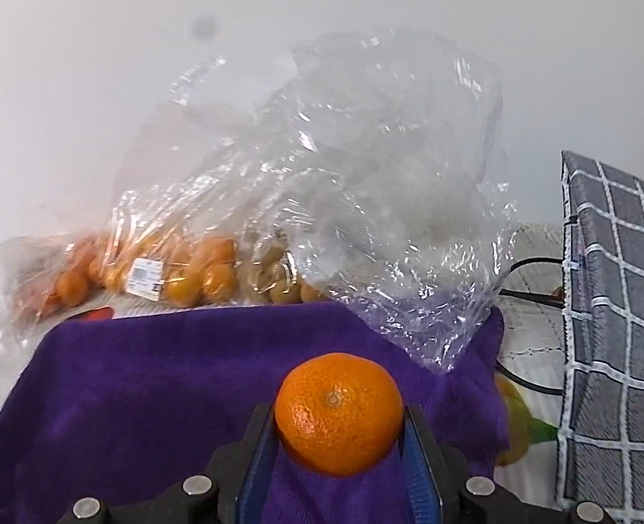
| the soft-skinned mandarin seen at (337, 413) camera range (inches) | 3.9 |
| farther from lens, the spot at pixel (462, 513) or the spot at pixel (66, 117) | spot at pixel (66, 117) |
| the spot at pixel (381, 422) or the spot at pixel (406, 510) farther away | spot at pixel (406, 510) |
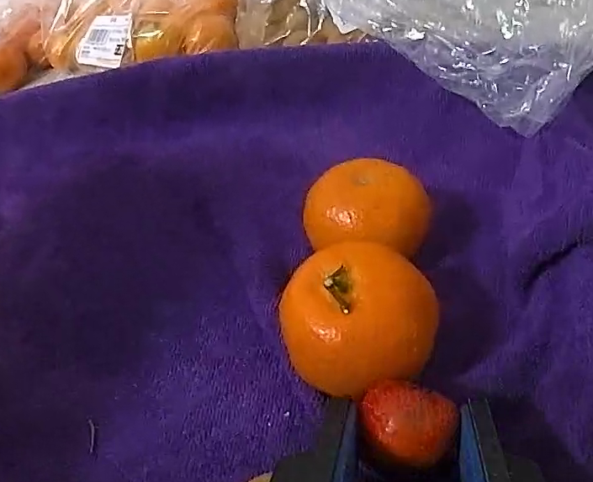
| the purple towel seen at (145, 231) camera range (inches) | 8.2 |
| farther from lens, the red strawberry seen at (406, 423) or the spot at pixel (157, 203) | spot at pixel (157, 203) |
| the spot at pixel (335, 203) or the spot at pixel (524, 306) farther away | spot at pixel (335, 203) |
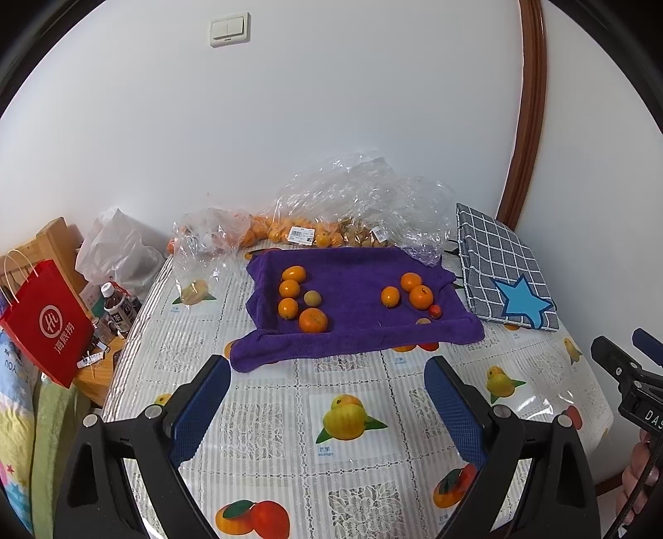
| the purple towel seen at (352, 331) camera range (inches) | 13.5 |
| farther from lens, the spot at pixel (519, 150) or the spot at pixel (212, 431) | spot at pixel (519, 150) |
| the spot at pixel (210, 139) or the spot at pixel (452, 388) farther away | spot at pixel (210, 139) |
